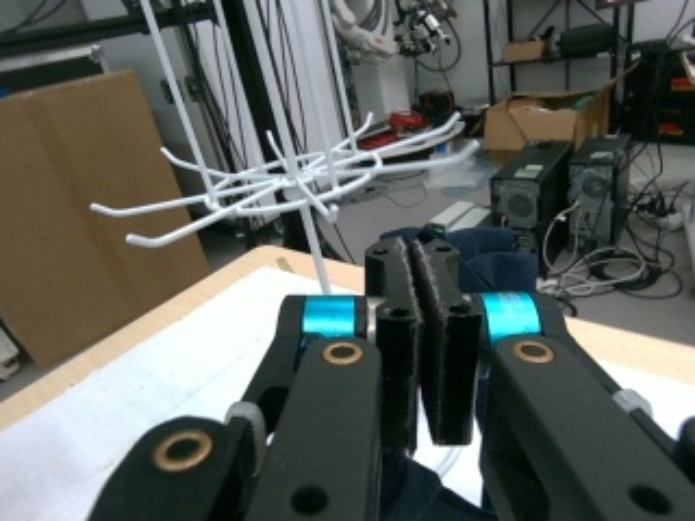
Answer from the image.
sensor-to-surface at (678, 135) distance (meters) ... 2.40
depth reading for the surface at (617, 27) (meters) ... 2.29
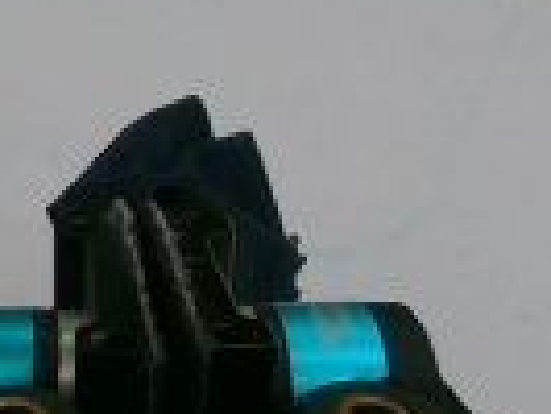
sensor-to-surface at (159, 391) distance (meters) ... 0.08
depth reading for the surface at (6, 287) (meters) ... 0.25
